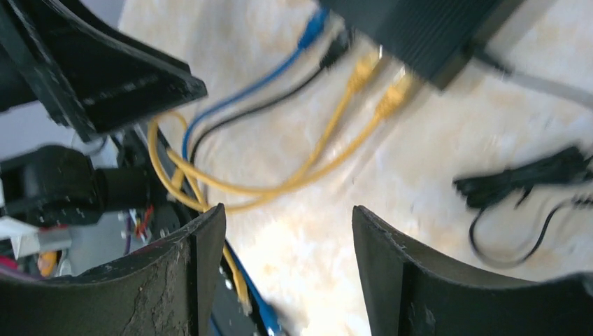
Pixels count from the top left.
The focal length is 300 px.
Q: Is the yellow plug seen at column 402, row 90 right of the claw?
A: Yes.
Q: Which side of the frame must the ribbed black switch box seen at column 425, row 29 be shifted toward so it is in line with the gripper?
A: Left.
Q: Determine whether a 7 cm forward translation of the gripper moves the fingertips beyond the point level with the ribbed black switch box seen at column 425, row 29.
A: No.
